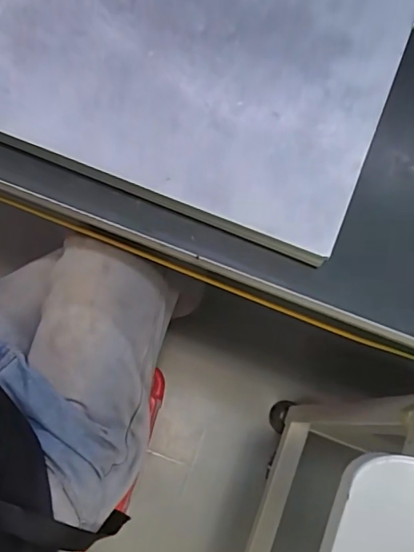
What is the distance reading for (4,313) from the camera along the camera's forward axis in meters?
0.544

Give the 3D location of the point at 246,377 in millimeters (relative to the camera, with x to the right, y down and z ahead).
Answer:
(90, 250, 1167)

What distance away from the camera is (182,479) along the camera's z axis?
3.496ft

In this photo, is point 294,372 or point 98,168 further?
point 294,372

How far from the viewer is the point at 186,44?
47.6 centimetres

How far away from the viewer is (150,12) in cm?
48.5

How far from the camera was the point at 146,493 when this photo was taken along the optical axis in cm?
105.6

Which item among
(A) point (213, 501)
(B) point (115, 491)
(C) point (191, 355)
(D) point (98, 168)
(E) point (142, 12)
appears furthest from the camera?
(C) point (191, 355)

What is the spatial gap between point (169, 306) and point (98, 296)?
5.75 inches

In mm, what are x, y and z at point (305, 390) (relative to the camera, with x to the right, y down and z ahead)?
(226, 275, 1151)

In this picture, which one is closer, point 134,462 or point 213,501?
point 134,462

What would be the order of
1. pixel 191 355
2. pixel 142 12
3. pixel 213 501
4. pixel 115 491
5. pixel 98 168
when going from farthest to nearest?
pixel 191 355 → pixel 213 501 → pixel 115 491 → pixel 142 12 → pixel 98 168

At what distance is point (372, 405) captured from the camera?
0.661 m

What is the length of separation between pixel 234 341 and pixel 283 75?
790mm

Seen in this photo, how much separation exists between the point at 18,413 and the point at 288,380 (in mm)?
800

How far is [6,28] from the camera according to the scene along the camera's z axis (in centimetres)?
46.7

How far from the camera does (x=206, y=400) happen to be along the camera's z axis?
113.5 cm

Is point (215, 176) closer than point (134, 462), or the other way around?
point (215, 176)

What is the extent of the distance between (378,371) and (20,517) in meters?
0.902

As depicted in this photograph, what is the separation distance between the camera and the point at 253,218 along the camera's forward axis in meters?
0.429

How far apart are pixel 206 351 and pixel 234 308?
123 millimetres

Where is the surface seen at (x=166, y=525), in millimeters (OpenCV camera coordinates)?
(-92, 561, 1036)

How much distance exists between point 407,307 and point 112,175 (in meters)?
0.292
